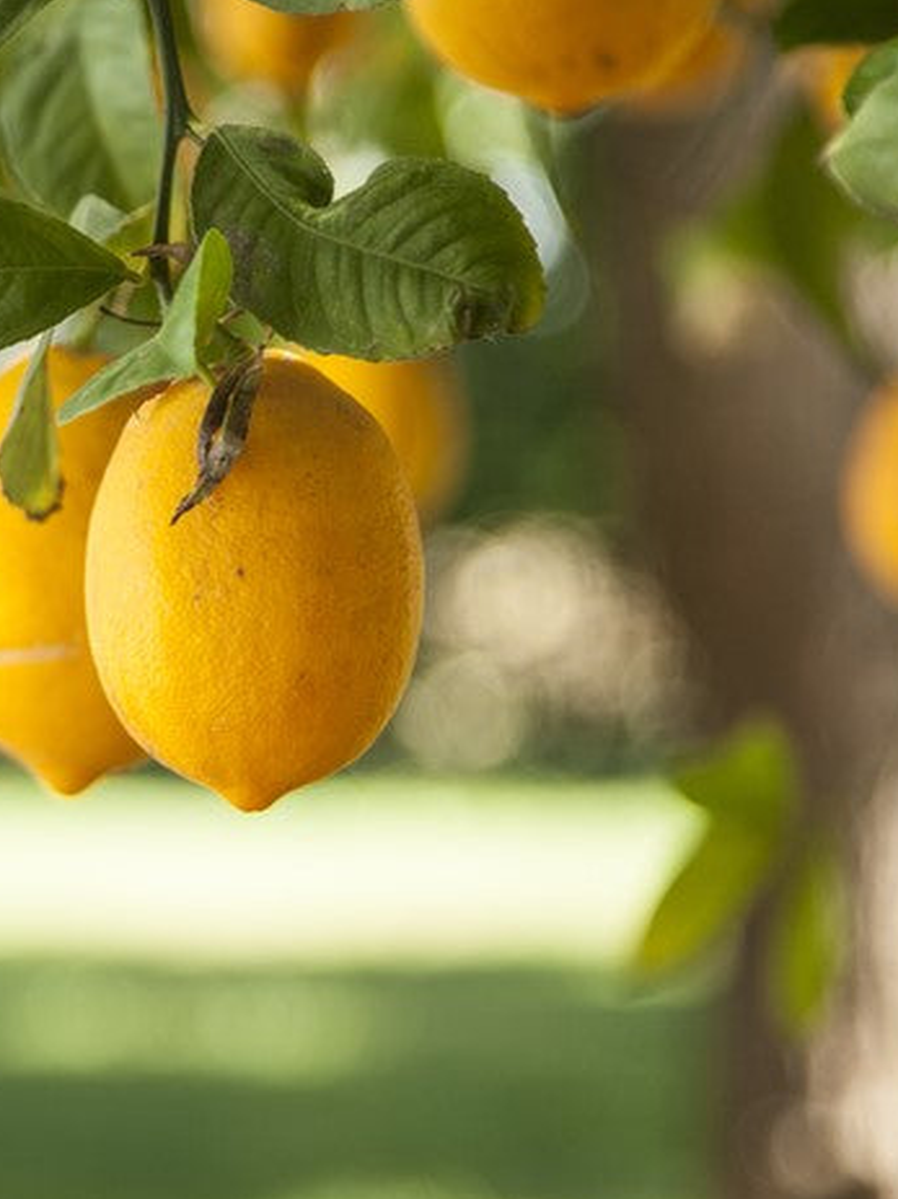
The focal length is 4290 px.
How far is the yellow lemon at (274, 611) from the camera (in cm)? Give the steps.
Opposite edges: (266, 359), (263, 810)
Actual span: about 7.5 cm
Apparent span = sqrt((266 - 263)^2 + (810 - 359)^2) = 451 px
Depth = focal length * actual span / apparent span = 4290 * 7.5 / 451 = 71.3 cm
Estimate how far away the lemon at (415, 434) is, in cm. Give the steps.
Opposite edges: (297, 352), (430, 524)
Actual span: about 4.8 cm
Apparent span = sqrt((430 - 297)^2 + (524 - 352)^2) = 217 px
Depth = focal length * actual span / apparent span = 4290 * 4.8 / 217 = 94.9 cm
